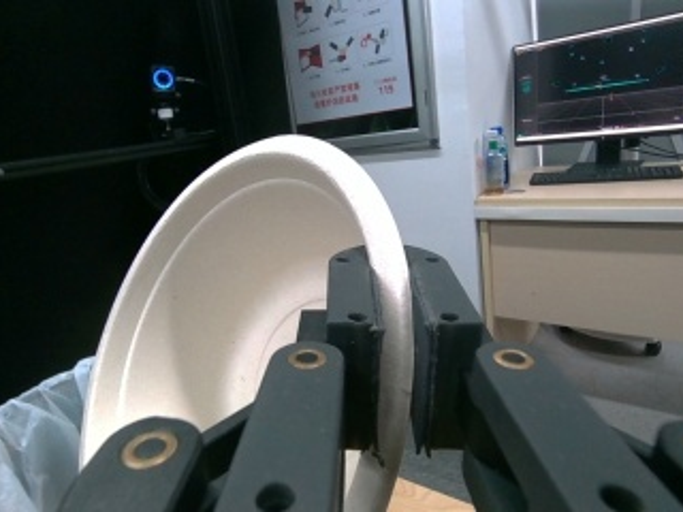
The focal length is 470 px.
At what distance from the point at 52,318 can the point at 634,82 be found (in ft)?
6.20

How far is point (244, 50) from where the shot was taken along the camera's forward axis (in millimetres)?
1507

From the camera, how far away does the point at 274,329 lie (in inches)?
7.70

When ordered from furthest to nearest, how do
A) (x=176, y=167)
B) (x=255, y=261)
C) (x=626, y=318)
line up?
1. (x=176, y=167)
2. (x=626, y=318)
3. (x=255, y=261)

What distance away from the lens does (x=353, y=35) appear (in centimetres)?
150.4

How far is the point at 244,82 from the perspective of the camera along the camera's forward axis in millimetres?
1536

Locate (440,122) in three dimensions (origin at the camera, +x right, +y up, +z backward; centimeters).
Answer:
(31.2, 41.9, -145.2)

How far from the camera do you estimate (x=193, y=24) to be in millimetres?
1491

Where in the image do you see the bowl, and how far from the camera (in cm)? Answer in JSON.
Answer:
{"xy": [246, 318], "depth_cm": 19.9}

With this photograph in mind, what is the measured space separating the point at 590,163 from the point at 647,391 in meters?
0.83

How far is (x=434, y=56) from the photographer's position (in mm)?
1400

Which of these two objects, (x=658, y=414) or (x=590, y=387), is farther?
(x=590, y=387)

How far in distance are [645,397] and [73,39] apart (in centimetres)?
206.2

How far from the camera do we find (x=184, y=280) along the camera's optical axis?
199 mm

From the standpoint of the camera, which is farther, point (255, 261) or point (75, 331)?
point (75, 331)

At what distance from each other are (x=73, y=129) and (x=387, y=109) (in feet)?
3.05

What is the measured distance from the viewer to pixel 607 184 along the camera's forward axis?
141.3cm

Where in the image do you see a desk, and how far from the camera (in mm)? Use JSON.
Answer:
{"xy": [639, 257], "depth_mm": 1257}

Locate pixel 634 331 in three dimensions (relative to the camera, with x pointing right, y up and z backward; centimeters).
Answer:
(85.1, -22.0, -133.0)
